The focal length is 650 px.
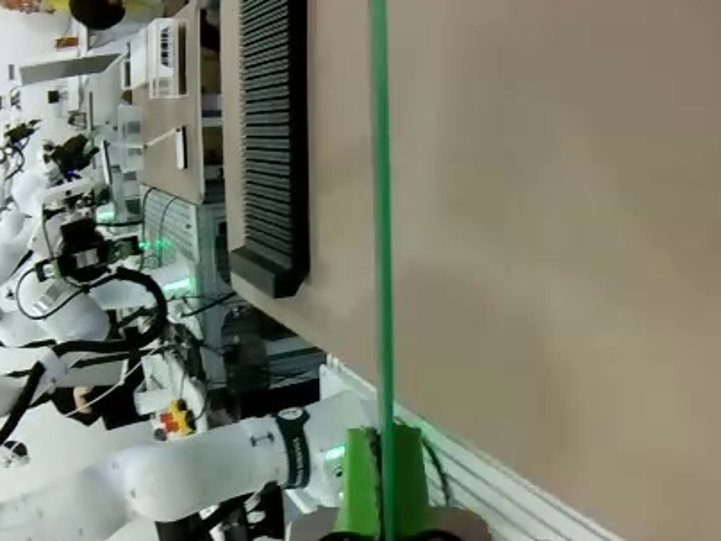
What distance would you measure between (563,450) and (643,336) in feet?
0.383

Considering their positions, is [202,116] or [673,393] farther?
[202,116]

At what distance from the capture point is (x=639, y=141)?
0.348 metres

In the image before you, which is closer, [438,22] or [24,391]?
[438,22]

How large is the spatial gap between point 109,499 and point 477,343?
0.606 metres

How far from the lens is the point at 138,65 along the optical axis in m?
2.385

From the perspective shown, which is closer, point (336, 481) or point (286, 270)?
point (286, 270)

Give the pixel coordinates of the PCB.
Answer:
[382, 170]

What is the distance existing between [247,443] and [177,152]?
1318mm

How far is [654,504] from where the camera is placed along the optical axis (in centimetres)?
35.9

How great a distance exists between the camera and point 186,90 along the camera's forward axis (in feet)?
6.070

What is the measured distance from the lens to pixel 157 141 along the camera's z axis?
7.278 ft

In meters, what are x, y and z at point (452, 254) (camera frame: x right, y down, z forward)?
(0.076, -0.013, 0.529)

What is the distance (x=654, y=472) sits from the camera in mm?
360

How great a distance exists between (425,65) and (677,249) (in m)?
0.283

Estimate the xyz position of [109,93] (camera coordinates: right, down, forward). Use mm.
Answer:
(-1421, -1012, 3376)

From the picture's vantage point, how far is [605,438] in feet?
1.295

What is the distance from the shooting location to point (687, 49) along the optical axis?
30.7cm
